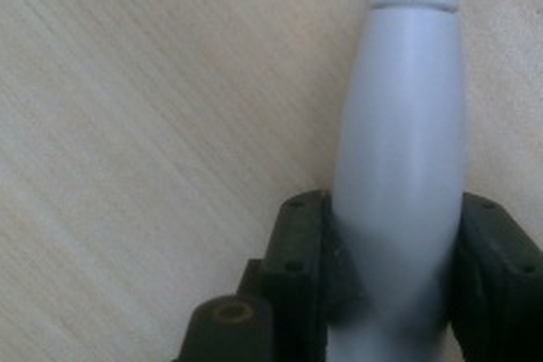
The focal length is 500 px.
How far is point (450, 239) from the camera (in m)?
0.09
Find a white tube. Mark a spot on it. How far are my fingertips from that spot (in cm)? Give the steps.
Where the fingertips would meet: at (379, 235), depth ≈ 11.2 cm
White tube: at (397, 200), depth ≈ 8.2 cm
Forward = object depth - fingertip depth = 8.2 - 11.2 = -3.0 cm
Right of the fingertips ≈ 0.1 cm
Down from the fingertips ≈ -0.8 cm
Distance = √(forward² + right² + down²) = √((-3.0)² + 0.1² + (-0.8)²) = 3.1 cm
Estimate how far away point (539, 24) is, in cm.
10.4
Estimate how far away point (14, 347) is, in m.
0.12
